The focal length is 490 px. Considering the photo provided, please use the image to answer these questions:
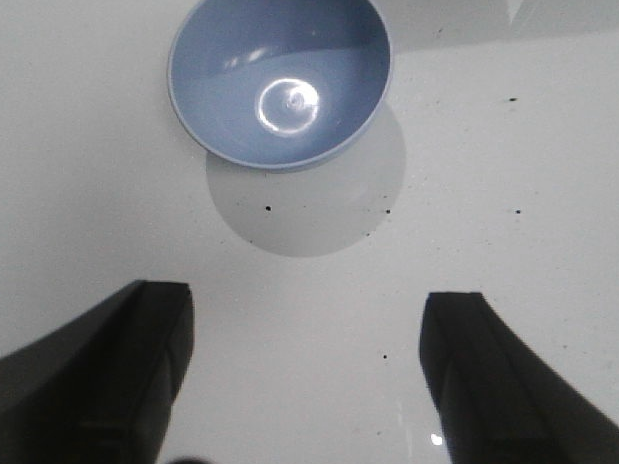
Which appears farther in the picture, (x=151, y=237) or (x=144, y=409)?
(x=151, y=237)

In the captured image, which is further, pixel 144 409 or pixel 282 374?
pixel 282 374

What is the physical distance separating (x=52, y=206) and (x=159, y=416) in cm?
29.9

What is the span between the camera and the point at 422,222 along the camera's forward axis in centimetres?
30.7

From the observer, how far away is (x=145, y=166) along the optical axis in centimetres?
34.1

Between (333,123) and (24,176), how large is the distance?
0.22 m

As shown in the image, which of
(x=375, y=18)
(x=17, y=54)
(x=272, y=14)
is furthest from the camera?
(x=17, y=54)

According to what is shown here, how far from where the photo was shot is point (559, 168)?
0.30m

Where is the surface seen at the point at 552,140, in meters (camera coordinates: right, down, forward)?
(0.153, -0.058, 0.308)

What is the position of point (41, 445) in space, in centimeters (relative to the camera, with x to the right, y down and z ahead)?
(-3.8, 3.0, 7.1)

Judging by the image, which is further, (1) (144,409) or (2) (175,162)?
(2) (175,162)

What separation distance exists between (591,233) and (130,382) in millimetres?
288

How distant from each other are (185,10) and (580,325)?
34.3cm

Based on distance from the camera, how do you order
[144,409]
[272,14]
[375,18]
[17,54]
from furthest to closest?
[17,54]
[272,14]
[375,18]
[144,409]

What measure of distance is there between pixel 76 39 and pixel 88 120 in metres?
0.07

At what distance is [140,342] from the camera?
0.09 meters

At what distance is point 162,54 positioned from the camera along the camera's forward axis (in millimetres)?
361

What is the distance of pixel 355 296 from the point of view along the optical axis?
0.30 metres

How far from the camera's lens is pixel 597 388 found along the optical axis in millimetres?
275

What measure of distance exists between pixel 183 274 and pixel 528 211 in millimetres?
220

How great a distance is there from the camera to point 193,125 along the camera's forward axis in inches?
11.23

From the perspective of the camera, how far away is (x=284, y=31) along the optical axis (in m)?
0.33

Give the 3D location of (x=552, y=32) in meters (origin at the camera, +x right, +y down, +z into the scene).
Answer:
(0.163, -0.134, 0.325)
